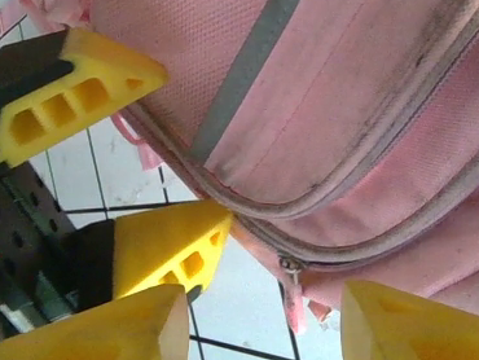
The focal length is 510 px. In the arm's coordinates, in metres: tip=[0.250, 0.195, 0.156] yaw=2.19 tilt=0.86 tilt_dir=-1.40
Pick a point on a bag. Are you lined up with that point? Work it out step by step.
Bag: at (396, 5)
Going straight down, the gripper lands at: (467, 206)
Gap right in the image ≈ -0.010 m
Gap up in the image ≈ 0.058 m
Image right, in the arm's axes = (cos(yaw), sin(yaw)) = (cos(2.19), sin(2.19)) = (-0.580, 0.814)
Image up, in the arm's axes = (-sin(yaw), cos(yaw)) = (-0.814, -0.580)
Move = gap right × image right + gap up × image up = -0.010 × (-0.580, 0.814) + 0.058 × (-0.814, -0.580) = (-0.041, -0.042) m
New position = tip + move = (0.250, 0.195) + (-0.041, -0.042) = (0.209, 0.153) m
Distance to move = √((-0.041)² + (-0.042)²) = 0.059 m
Lined up (within 0.02 m)? 0.059 ≥ 0.02, so no
